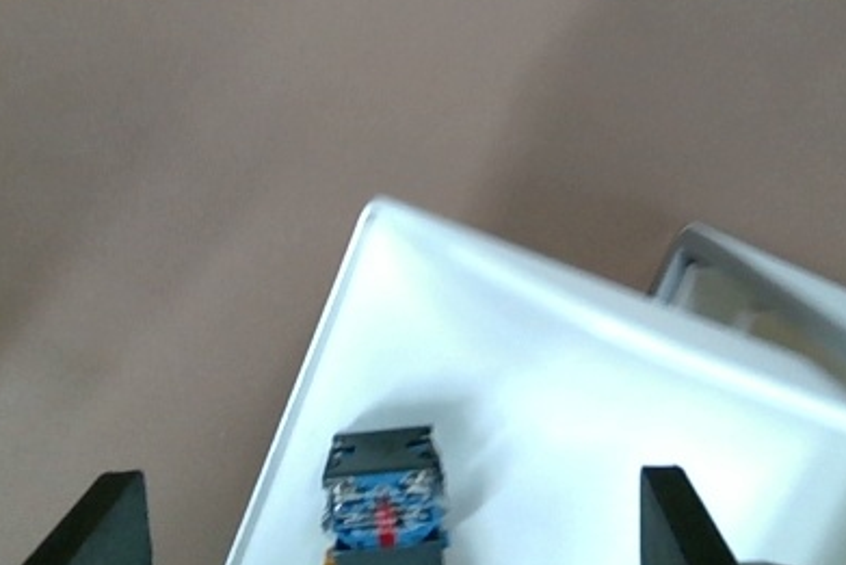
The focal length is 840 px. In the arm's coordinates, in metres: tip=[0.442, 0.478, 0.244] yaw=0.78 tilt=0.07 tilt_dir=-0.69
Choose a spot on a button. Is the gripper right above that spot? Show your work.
Button: pixel (386, 520)
Going straight down, the gripper lands at: (409, 296)
Error right in the image ≈ -0.007 m
Error up in the image ≈ -0.056 m
Image right, in the arm's axes = (cos(yaw), sin(yaw)) = (cos(0.78), sin(0.78)) = (0.711, 0.703)
Image up, in the arm's axes = (-sin(yaw), cos(yaw)) = (-0.703, 0.711)
Move = error right × image right + error up × image up = -0.007 × (0.711, 0.703) + (-0.056) × (-0.703, 0.711) = (0.034, -0.045) m
Target = tip + move = (0.442, 0.478) + (0.034, -0.045) = (0.476, 0.433) m
Length of the move = √(0.034² + (-0.045)²) = 0.056 m
Lined up (within 0.02 m)? 0.056 ≥ 0.02, so no
